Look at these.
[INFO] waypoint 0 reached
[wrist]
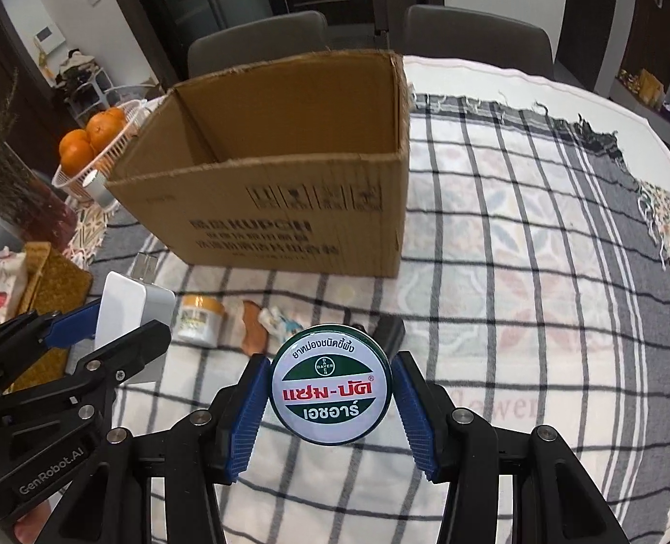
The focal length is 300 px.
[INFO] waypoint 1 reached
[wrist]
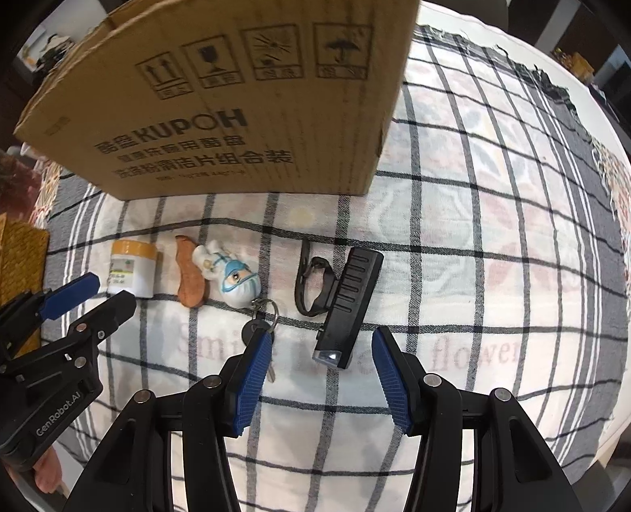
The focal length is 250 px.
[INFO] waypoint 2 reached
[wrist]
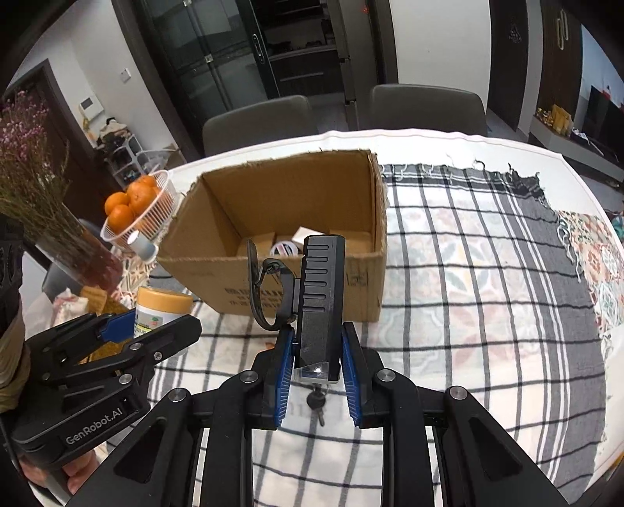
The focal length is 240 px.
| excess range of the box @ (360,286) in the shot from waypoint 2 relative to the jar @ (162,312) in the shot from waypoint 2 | 81 mm |
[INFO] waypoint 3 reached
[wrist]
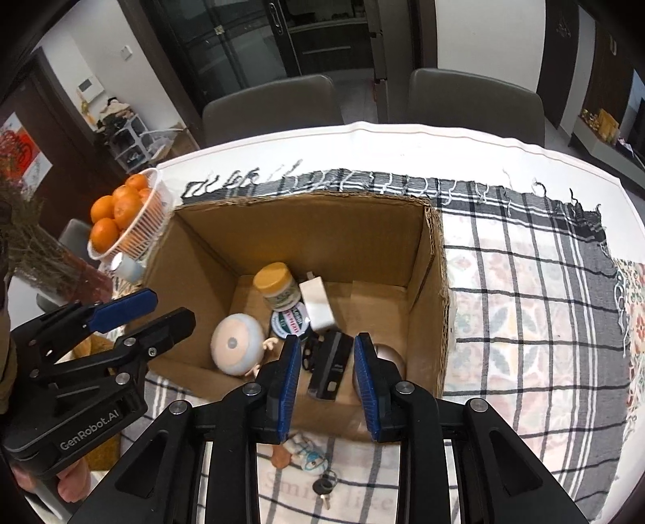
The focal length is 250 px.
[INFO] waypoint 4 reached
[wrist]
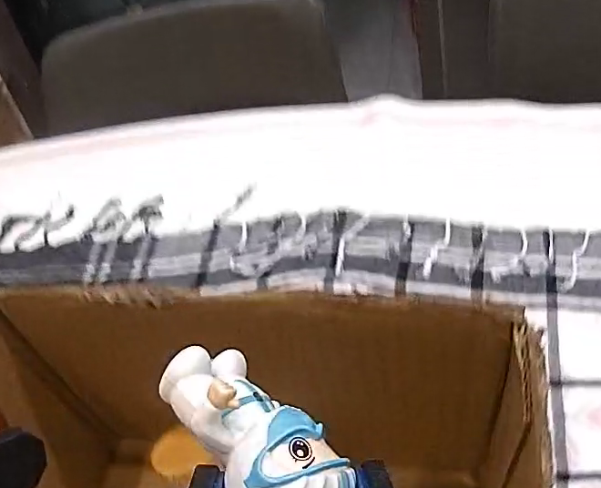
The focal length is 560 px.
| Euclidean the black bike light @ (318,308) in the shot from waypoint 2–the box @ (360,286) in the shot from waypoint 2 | 104 mm |
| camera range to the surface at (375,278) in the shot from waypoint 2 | 188 mm |
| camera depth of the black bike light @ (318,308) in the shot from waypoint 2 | 105 mm |
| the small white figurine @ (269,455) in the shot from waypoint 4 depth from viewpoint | 102 mm |
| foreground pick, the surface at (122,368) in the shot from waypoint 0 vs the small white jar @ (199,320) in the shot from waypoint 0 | the surface at (122,368) in the shot from waypoint 0 |
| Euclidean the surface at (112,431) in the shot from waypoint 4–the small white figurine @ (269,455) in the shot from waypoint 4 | 249 mm |
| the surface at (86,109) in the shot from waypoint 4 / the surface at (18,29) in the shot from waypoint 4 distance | 1208 mm |
